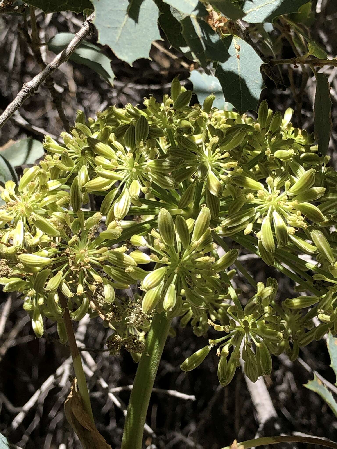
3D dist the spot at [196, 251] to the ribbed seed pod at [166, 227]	0.4 in
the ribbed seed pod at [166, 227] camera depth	6.9 in
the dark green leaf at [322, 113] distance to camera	8.1 in
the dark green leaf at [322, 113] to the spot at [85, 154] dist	3.1 in
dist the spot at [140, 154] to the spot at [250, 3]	2.3 in
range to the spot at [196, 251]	7.0 in
